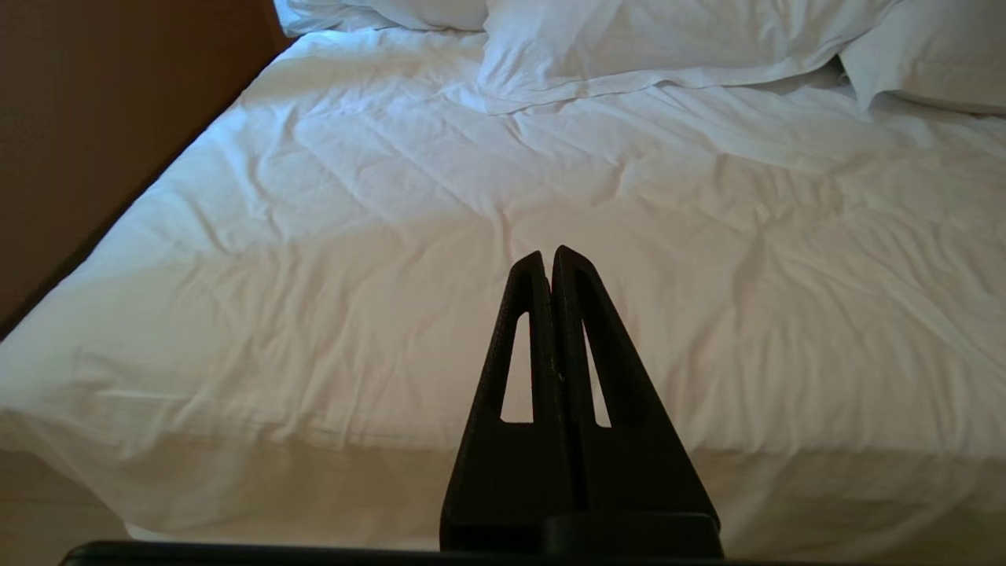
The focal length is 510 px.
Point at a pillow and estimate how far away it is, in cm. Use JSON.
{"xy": [570, 48], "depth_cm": 85.7}
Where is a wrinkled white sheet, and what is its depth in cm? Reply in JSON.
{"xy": [239, 370], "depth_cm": 48.7}
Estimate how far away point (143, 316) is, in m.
0.53
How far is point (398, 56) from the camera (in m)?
1.01
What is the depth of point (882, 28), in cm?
80.7
